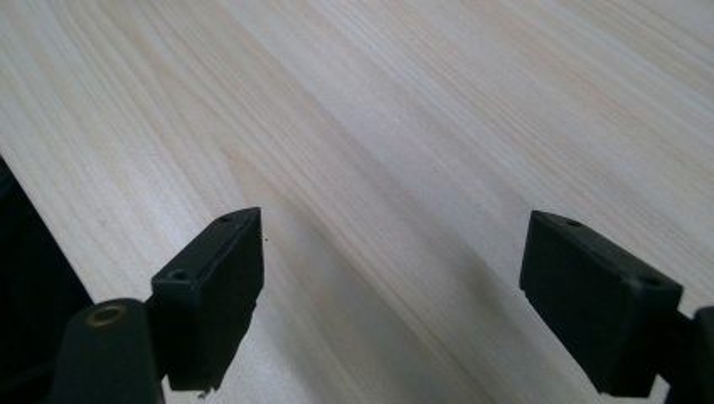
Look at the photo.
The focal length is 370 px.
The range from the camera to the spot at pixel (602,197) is 5.0 in.
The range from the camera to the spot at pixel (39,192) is 5.6 in.
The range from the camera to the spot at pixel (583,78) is 5.5 in.
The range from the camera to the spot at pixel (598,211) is 5.0 in.
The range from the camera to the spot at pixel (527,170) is 5.2 in.
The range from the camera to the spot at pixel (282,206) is 5.3 in.
